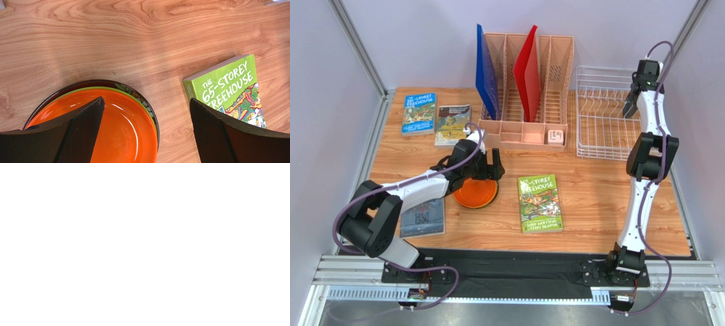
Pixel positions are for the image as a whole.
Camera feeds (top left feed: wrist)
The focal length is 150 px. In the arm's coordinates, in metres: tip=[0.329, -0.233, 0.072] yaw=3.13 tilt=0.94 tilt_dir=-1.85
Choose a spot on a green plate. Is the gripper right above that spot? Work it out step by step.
Green plate: pixel (130, 95)
Going straight down, the gripper lands at: (136, 98)
Gap right in the image ≈ -0.008 m
Gap up in the image ≈ 0.004 m
Image right, in the arm's axes = (cos(yaw), sin(yaw)) = (cos(3.13), sin(3.13)) = (-1.000, 0.012)
Image up, in the arm's axes = (-sin(yaw), cos(yaw)) = (-0.012, -1.000)
Move = gap right * image right + gap up * image up = -0.008 * (-1.000, 0.012) + 0.004 * (-0.012, -1.000) = (0.008, -0.004) m
Target = tip + move = (0.329, -0.233) + (0.008, -0.004) = (0.337, -0.237) m
Length of the move = sqrt(0.008^2 + (-0.004)^2) = 0.009 m
Lined up (within 0.02 m)? 0.009 < 0.02, so yes
